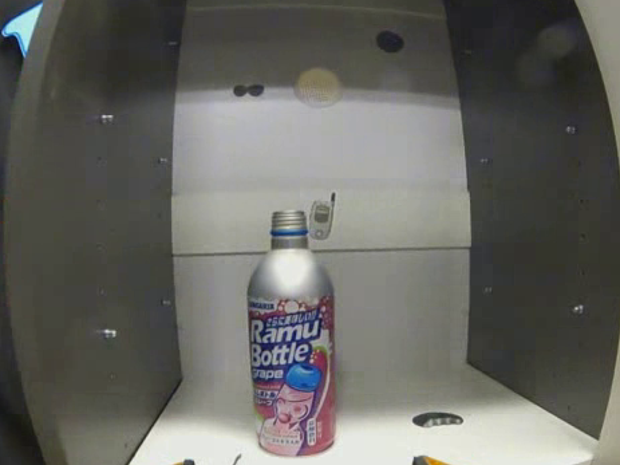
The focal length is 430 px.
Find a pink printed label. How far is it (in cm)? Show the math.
Position in the image: (288, 319)
Opposite edges: (252, 377), (333, 375)
Apparent span = √((333 - 252)² + (377 - 375)²) = 81 px
Physical span ≈ 5.7 cm
Depth = focal length · physical span / apparent span = 430 · 5.7 / 81 = 30.3 cm
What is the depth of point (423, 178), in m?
0.49
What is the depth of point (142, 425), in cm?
31.5
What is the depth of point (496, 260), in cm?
43.6
